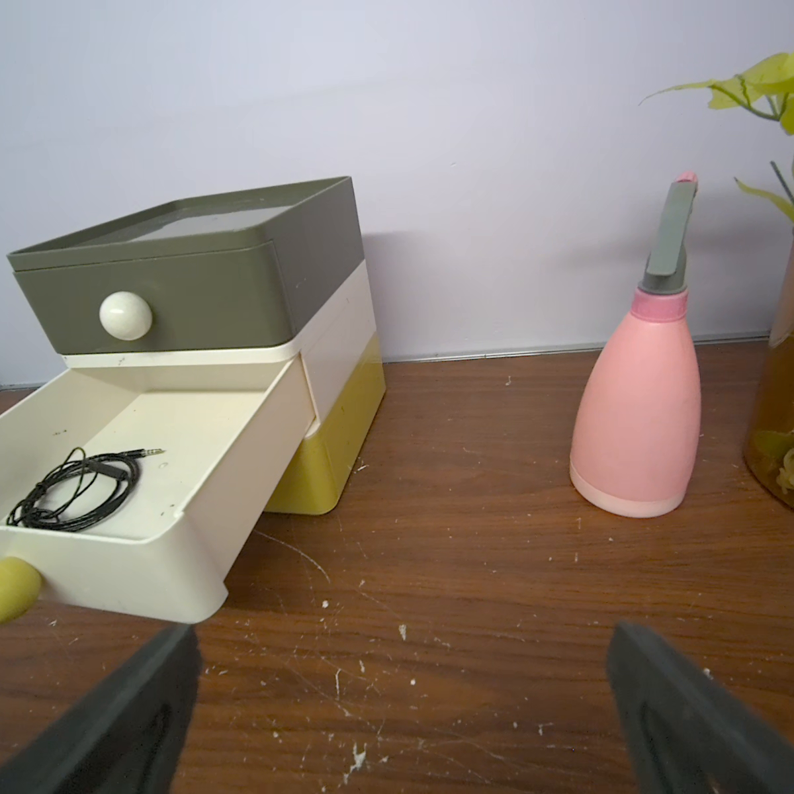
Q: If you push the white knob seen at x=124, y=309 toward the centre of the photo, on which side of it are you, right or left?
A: left
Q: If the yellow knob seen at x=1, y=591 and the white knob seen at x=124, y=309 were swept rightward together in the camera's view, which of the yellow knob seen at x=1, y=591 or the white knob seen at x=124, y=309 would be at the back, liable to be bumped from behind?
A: the yellow knob
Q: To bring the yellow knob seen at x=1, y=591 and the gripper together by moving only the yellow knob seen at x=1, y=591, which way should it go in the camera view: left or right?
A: right
